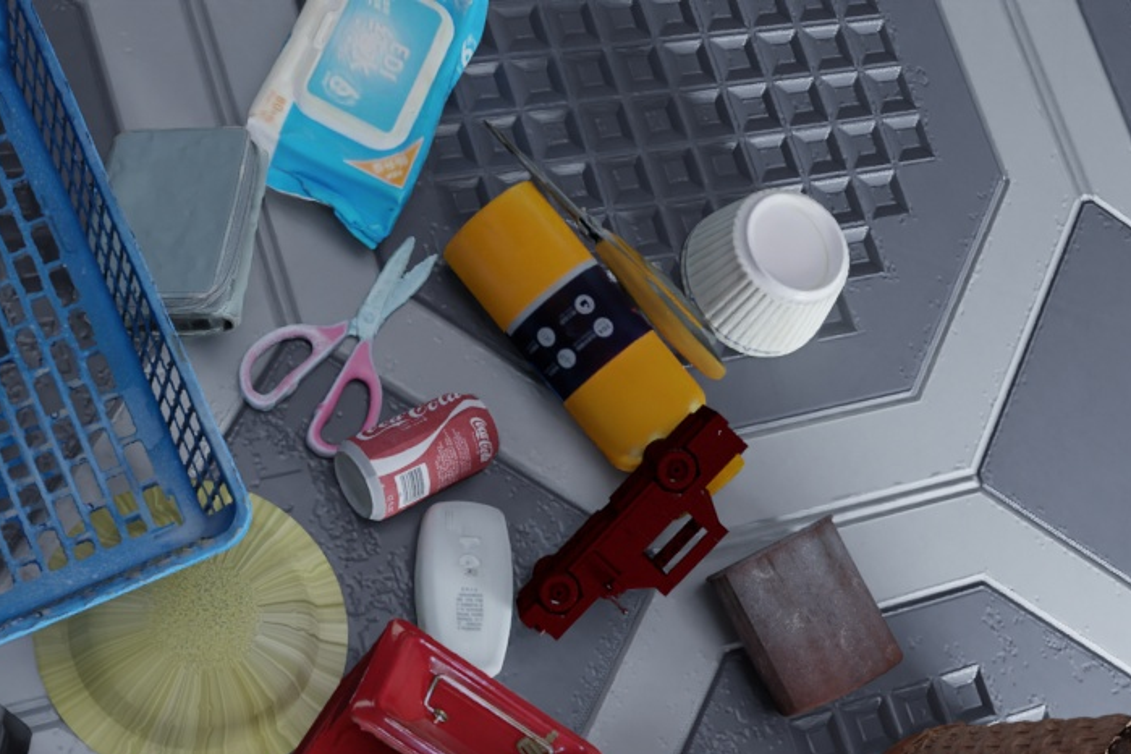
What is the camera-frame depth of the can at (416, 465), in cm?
92.2
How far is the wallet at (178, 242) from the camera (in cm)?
89.9
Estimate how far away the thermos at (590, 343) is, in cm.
96.8
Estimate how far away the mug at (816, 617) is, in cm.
97.0
